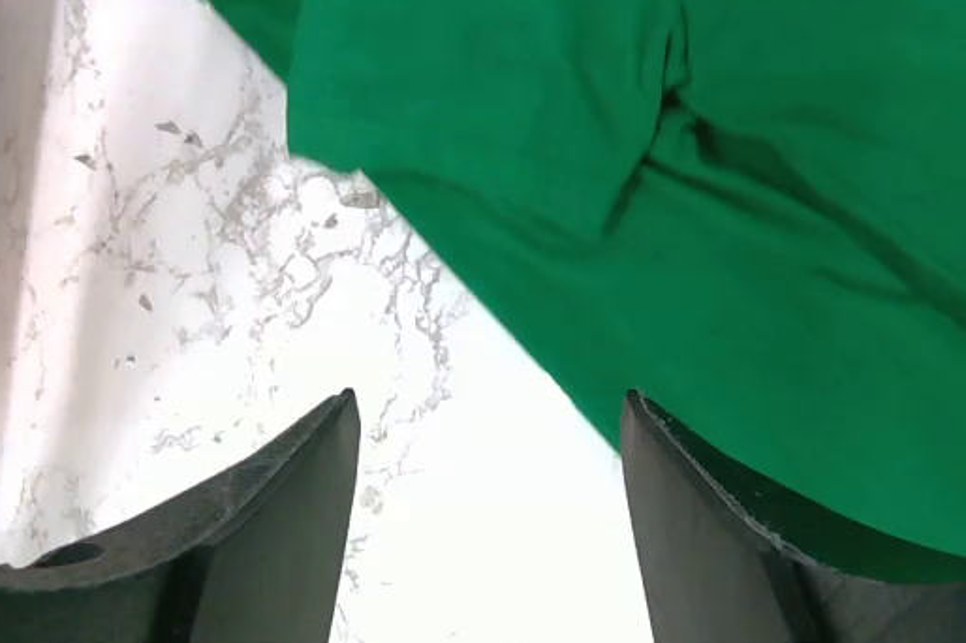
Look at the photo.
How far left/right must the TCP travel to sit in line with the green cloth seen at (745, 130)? right 3.5 inches
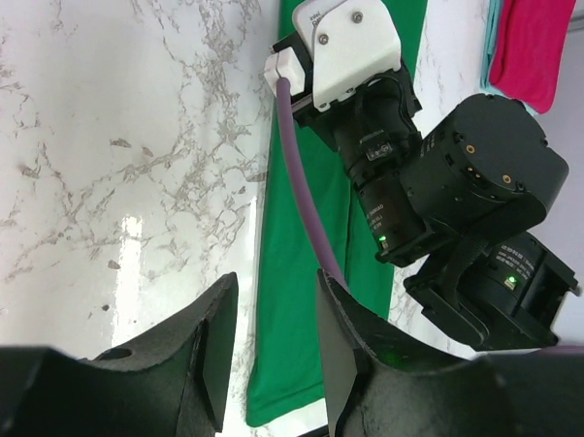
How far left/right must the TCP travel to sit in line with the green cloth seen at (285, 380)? right 0.3 inches
